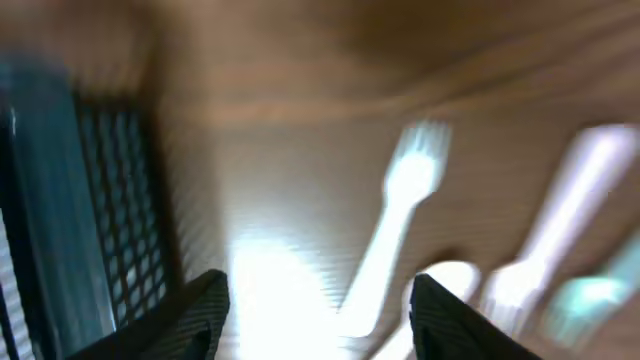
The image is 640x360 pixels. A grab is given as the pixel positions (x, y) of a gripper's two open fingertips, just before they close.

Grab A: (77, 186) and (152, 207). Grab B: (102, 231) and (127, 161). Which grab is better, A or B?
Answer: A

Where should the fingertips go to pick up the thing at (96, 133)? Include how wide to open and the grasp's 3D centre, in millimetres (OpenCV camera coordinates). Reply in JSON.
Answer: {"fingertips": [[70, 235], [164, 206]], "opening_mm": 60, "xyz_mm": [-117, 25, 189]}

